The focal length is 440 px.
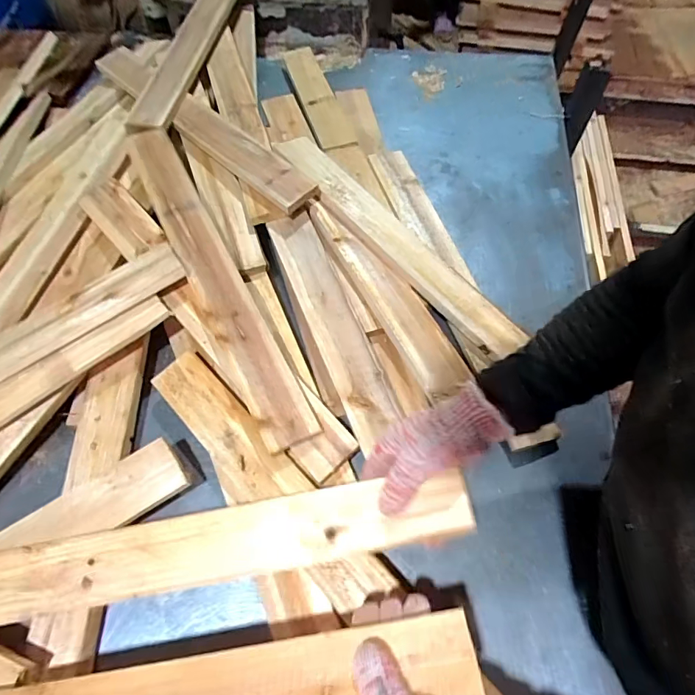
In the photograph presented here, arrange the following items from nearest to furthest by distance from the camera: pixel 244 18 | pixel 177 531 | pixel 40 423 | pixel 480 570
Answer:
pixel 177 531
pixel 480 570
pixel 40 423
pixel 244 18

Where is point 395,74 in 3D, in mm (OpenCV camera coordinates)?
(96, -542, 882)

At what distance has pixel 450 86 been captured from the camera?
33.78 inches

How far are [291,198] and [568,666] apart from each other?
0.599 m

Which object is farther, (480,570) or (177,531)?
(480,570)

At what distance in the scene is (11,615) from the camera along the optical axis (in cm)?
37.1

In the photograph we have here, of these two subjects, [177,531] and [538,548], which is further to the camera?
[538,548]

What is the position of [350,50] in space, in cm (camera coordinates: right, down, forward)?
(0.7, -62.0, 92.6)

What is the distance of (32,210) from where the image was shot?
63.2 cm

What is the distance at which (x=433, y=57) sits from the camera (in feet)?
2.968

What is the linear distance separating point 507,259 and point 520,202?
12.2cm

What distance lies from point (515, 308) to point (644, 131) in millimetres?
1848

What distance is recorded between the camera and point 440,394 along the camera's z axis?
19.73 inches

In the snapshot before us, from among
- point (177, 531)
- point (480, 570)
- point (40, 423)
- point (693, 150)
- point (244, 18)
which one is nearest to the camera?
point (177, 531)

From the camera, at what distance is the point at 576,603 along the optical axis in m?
0.435

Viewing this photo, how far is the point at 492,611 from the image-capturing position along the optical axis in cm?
43.1

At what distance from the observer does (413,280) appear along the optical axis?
1.880ft

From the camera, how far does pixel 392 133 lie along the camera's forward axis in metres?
0.793

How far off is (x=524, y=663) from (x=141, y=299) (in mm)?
544

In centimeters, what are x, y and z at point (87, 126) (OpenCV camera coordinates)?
(-41.3, -35.2, 70.6)

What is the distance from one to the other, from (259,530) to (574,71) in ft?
5.852

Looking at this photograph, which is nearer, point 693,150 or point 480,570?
point 480,570

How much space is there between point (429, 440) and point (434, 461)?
0.058 feet
